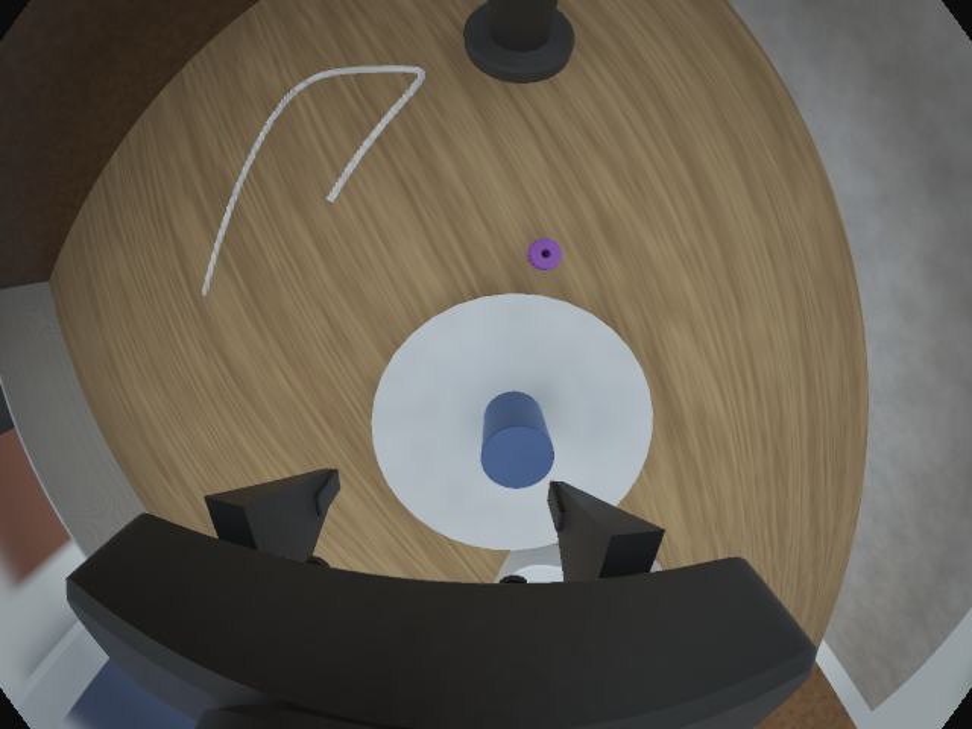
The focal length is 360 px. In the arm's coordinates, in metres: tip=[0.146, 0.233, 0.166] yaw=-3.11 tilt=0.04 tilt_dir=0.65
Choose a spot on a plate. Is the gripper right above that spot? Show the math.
Plate: pixel (485, 366)
Spot straight below the gripper: (474, 355)
Gap right in the picture ≈ 0.009 m
Gap up in the picture ≈ -0.009 m
Picture right, in the arm's axes = (cos(yaw), sin(yaw)) = (cos(-3.11), sin(-3.11)) = (-1.000, -0.032)
Picture up, in the arm's axes = (-sin(yaw), cos(yaw)) = (0.032, -1.000)
Move = gap right × picture right + gap up × picture up = 0.009 × (-1.000, -0.032) + (-0.009) × (0.032, -1.000) = (-0.009, 0.009) m
New position = tip + move = (0.146, 0.233) + (-0.009, 0.009) = (0.137, 0.242) m
Distance to move = √((-0.009)² + 0.009²) = 0.013 m
Lined up (within 0.02 m)? 0.013 < 0.02, so yes
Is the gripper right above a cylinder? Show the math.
Cylinder: pixel (515, 441)
Spot straight below the gripper: (474, 355)
Gap right in the picture ≈ 0.032 m
Gap up in the picture ≈ -0.039 m
Picture right, in the arm's axes = (cos(yaw), sin(yaw)) = (cos(-3.11), sin(-3.11)) = (-1.000, -0.032)
Picture up, in the arm's axes = (-sin(yaw), cos(yaw)) = (0.032, -1.000)
Move = gap right × picture right + gap up × picture up = 0.032 × (-1.000, -0.032) + (-0.039) × (0.032, -1.000) = (-0.033, 0.038) m
New position = tip + move = (0.146, 0.233) + (-0.033, 0.038) = (0.113, 0.271) m
Distance to move = √((-0.033)² + 0.038²) = 0.050 m
Lined up (within 0.02 m)? 0.050 ≥ 0.02, so no
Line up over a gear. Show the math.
Gear: pixel (539, 260)
Spot straight below the gripper: (474, 355)
Gap right in the picture ≈ 0.044 m
Gap up in the picture ≈ 0.074 m
Picture right, in the arm's axes = (cos(yaw), sin(yaw)) = (cos(-3.11), sin(-3.11)) = (-1.000, -0.032)
Picture up, in the arm's axes = (-sin(yaw), cos(yaw)) = (0.032, -1.000)
Move = gap right × picture right + gap up × picture up = 0.044 × (-1.000, -0.032) + 0.074 × (0.032, -1.000) = (-0.042, -0.075) m
New position = tip + move = (0.146, 0.233) + (-0.042, -0.075) = (0.104, 0.158) m
Distance to move = √((-0.042)² + (-0.075)²) = 0.086 m
Lined up before moving (within 0.02 m)? 0.086 ≥ 0.02, so no
